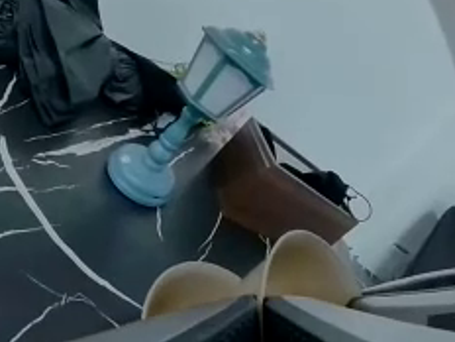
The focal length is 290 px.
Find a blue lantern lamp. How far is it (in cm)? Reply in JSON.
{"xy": [230, 69], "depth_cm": 22.8}
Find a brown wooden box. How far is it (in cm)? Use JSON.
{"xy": [263, 199], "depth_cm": 36.2}
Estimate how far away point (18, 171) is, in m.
0.191
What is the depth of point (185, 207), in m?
0.323
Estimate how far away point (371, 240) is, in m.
1.323
